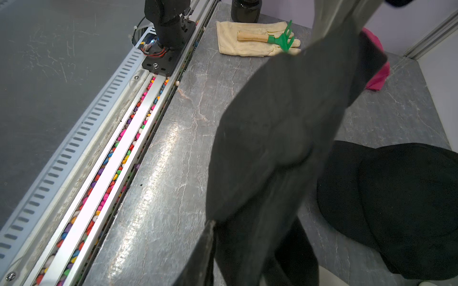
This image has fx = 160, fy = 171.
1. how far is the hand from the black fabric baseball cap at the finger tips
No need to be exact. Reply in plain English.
Straight-line range from the fingertips to the black fabric baseball cap: 0.31 m.
